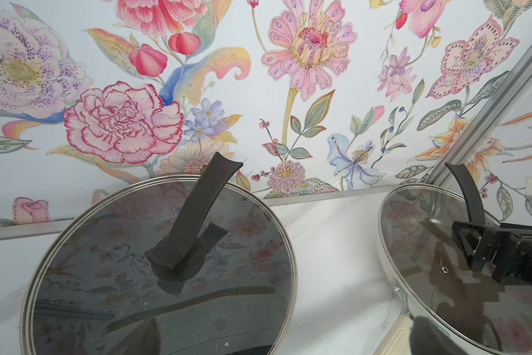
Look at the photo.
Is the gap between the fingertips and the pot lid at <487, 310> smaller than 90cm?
Yes.
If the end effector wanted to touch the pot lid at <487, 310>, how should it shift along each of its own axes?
Right 30.4cm, down 23.8cm, forward 20.2cm.
